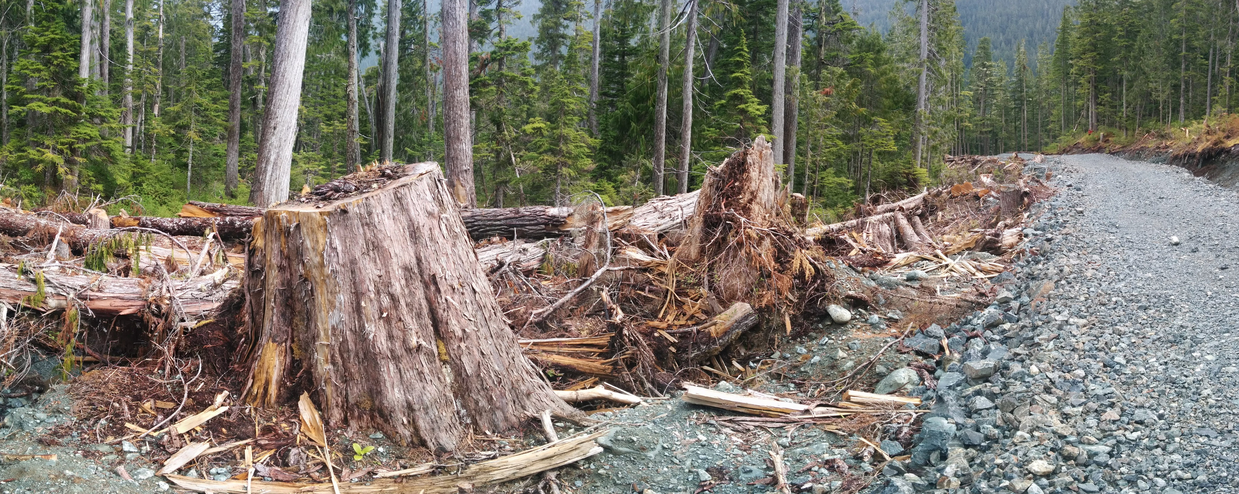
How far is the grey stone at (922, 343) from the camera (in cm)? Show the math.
Opposite edges: (905, 339), (938, 351)
Actual size ~ 27.9 cm
Size in the image = sqrt((938 - 905)**2 + (351 - 339)**2) = 35 px
Focal length ~ 640 px
Depth = focal length * actual size / size in the image = 640 * 27.9 / 35 = 510.2 cm
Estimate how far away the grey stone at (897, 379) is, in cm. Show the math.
Opposite edges: (874, 390), (920, 380)
Actual size ~ 31.7 cm
Size in the image = sqrt((920 - 874)**2 + (390 - 380)**2) = 47 px
Depth = focal length * actual size / size in the image = 640 * 31.7 / 47 = 431.7 cm
